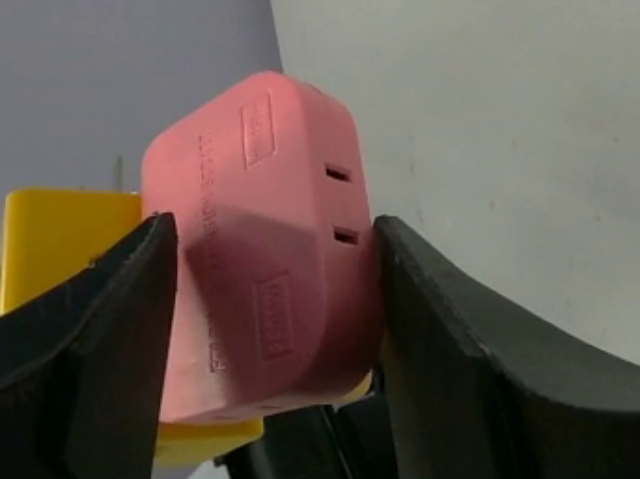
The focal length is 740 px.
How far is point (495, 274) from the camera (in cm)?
41.4
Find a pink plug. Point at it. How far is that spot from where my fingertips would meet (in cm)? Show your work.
Where the fingertips would meet: at (273, 234), depth ≈ 14.9 cm
Pink plug: at (265, 237), depth ≈ 13.6 cm
Forward = object depth - fingertip depth = 13.6 - 14.9 = -1.3 cm
Right of the fingertips ≈ -0.1 cm
Down from the fingertips ≈ -0.1 cm
Distance = √(forward² + right² + down²) = √((-1.3)² + (-0.1)² + (-0.1)²) = 1.3 cm
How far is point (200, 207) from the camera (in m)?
0.150
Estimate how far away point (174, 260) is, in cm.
14.5
